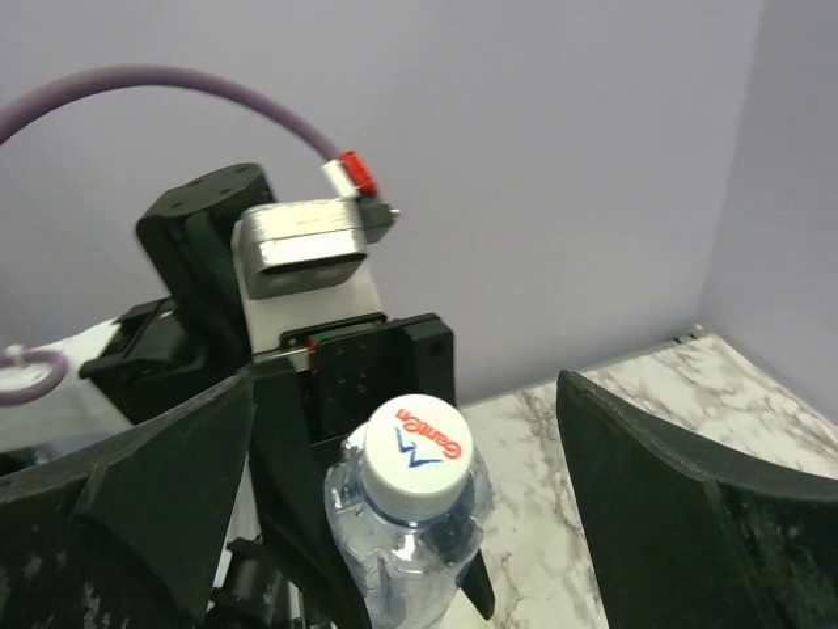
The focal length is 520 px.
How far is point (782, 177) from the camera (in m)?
0.69
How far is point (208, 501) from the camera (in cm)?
11.7
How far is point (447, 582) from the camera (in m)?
0.17
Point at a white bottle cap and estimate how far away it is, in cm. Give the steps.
Position in the image: (417, 442)
Opposite edges: (404, 520), (428, 396)
Size in the image = √((428 − 404)² + (520 − 396)²) = 126 px
Physical size ≈ 3.4 cm
Depth = focal length × physical size / size in the image = 520 × 3.4 / 126 = 14.0 cm
